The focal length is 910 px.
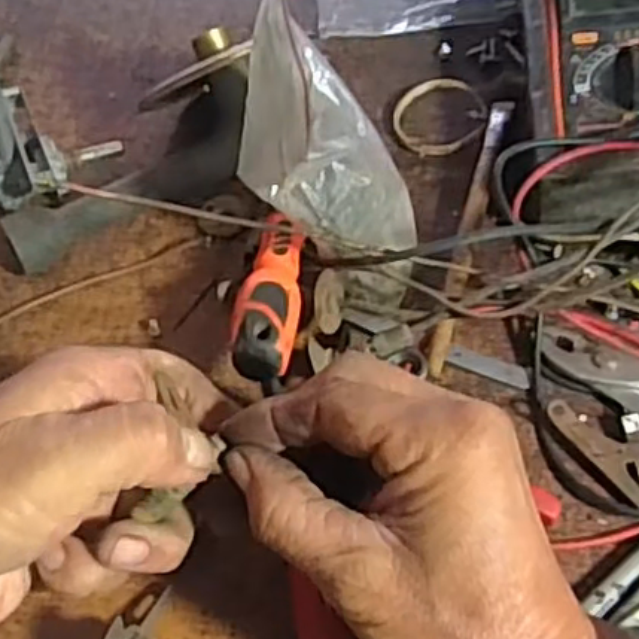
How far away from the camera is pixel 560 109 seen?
0.47 meters

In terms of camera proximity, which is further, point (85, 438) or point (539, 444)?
point (539, 444)

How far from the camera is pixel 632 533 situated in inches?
14.64

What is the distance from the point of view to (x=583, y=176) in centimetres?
42.7

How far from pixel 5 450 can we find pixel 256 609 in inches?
5.82

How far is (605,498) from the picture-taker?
0.38 m

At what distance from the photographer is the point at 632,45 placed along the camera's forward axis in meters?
0.48

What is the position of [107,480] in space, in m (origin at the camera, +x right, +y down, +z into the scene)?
(-0.061, 0.046, 0.256)

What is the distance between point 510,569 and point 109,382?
0.448ft

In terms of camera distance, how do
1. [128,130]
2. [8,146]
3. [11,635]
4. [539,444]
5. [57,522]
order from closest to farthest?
[57,522] → [11,635] → [539,444] → [8,146] → [128,130]

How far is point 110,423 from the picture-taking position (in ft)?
0.85

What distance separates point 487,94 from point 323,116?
0.15m

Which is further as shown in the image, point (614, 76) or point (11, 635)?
point (614, 76)

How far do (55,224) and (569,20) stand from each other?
29.4 centimetres

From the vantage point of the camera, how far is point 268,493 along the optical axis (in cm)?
28.0

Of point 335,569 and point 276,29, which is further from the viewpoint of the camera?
point 276,29

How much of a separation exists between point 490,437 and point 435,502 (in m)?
0.03

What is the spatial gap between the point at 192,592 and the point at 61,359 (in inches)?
5.05

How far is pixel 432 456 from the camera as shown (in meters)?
0.26

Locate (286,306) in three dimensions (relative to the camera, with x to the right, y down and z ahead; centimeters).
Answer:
(-1.4, -0.5, 38.5)

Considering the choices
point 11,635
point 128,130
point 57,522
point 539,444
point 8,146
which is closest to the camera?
point 57,522

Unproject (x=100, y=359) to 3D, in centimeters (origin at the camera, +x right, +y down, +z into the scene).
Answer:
(-7.0, 1.3, 29.0)

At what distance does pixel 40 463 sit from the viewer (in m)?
0.25
